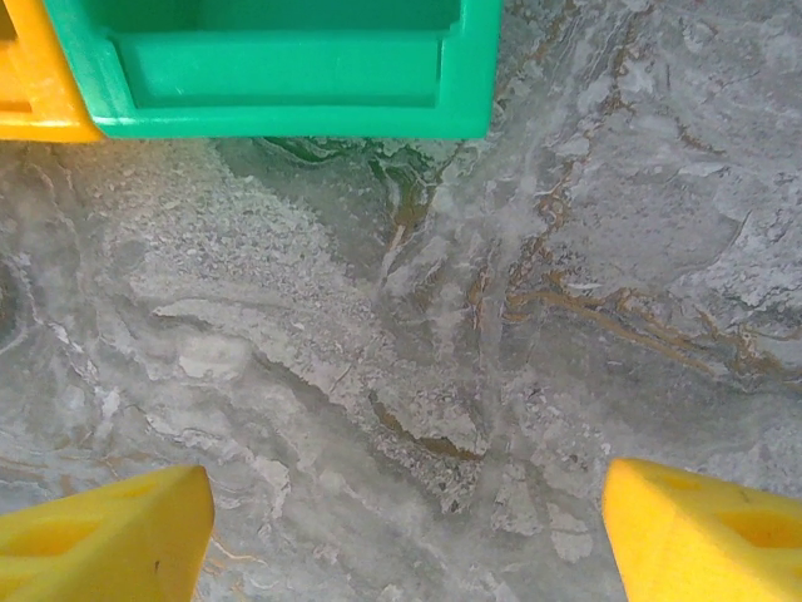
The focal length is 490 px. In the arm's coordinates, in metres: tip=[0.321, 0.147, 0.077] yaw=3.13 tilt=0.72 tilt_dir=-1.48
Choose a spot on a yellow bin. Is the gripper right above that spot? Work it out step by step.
Yellow bin: at (43, 109)
Where the gripper would land: (425, 468)
Error right in the image ~ -0.110 m
Error up in the image ~ 0.106 m
Image right, in the arm's axes = (cos(yaw), sin(yaw)) = (cos(3.13), sin(3.13)) = (-1.000, 0.012)
Image up, in the arm's axes = (-sin(yaw), cos(yaw)) = (-0.012, -1.000)
Move = error right * image right + error up * image up = -0.110 * (-1.000, 0.012) + 0.106 * (-0.012, -1.000) = (0.109, -0.107) m
Target = tip + move = (0.321, 0.147) + (0.109, -0.107) = (0.430, 0.040) m
Distance to move = sqrt(0.109**2 + (-0.107)**2) = 0.153 m
Lined up (within 0.02 m)? 0.153 >= 0.02, so no
